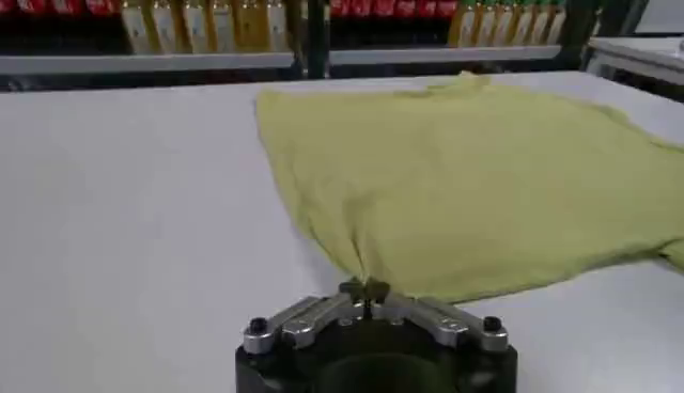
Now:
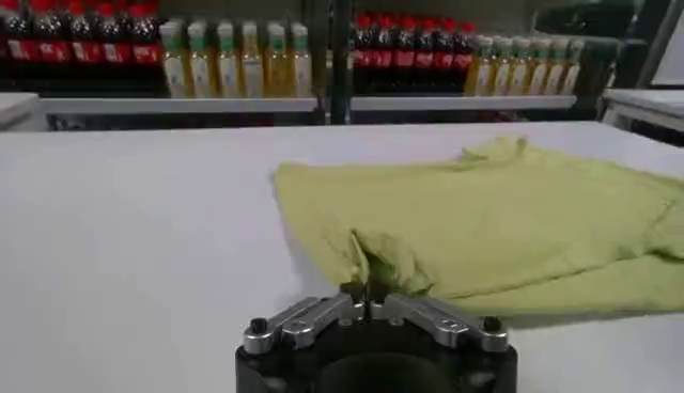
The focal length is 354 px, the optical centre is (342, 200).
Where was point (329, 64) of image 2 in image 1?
[305, 15]
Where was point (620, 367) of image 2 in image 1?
[597, 320]
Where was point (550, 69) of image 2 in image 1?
[536, 17]
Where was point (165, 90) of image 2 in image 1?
[127, 44]
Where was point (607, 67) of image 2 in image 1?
[594, 14]
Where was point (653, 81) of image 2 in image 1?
[637, 29]
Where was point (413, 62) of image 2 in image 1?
[394, 10]
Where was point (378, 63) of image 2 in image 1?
[357, 12]
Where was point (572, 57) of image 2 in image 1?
[558, 3]
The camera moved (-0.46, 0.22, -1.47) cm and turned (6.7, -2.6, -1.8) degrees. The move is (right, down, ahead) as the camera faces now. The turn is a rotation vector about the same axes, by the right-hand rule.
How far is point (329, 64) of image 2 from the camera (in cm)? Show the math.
Same point in image 1: (305, 15)
Lens distortion: small
Without the rotation = (305, 15) rotated by (-6.7, 2.6, 1.8) degrees = (328, 65)
Parallax in x = 328 − 329 = -1 px, too small to triangulate
Estimated depth ≈ 98.9 cm
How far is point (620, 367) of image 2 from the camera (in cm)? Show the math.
Same point in image 1: (597, 320)
Lens distortion: small
Without the rotation = (597, 320) rotated by (-6.7, 2.6, 1.8) degrees = (631, 383)
Parallax in y = 383 − 367 = 16 px
Pixels from centre = 383 − 200 = 183 px
Depth = (focal length × move down − pixels from centre × move ahead) ÷ parallax = (354 × 0.22 − 183 × (-1.47)) ÷ 16 = (77.88 − (-269.01)) ÷ 16 = 346.89 ÷ 16 = 21.7 cm
